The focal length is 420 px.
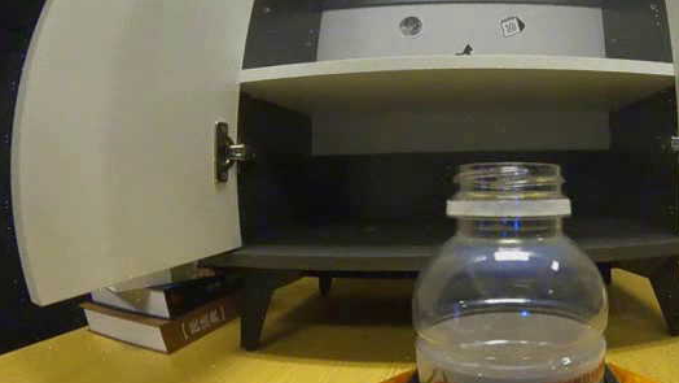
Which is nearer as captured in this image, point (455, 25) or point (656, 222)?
point (656, 222)

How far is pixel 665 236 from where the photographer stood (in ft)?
0.96

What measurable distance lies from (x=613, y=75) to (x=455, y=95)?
0.18m

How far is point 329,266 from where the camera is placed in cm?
36.4

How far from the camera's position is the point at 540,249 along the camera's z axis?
0.328 ft

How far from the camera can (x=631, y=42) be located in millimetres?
412

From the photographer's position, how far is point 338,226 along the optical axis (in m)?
0.55

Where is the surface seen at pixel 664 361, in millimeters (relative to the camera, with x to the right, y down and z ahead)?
(268, 181, 254)

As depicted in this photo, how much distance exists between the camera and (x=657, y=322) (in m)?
0.34

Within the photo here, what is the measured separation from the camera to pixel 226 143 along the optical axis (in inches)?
14.89

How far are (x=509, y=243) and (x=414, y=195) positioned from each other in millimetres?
494

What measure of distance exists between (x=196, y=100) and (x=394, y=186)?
0.34 meters

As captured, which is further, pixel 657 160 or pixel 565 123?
pixel 565 123

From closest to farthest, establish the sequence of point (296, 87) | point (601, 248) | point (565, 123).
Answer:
point (601, 248), point (296, 87), point (565, 123)

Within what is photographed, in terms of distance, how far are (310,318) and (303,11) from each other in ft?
1.56

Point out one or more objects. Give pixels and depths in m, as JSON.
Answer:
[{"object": "bottle", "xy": [511, 366], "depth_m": 0.090}, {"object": "cabinet", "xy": [464, 68], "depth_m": 0.332}]

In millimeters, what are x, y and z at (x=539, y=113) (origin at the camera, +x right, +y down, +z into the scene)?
(277, -129, 526)

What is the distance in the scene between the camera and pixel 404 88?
1.374ft
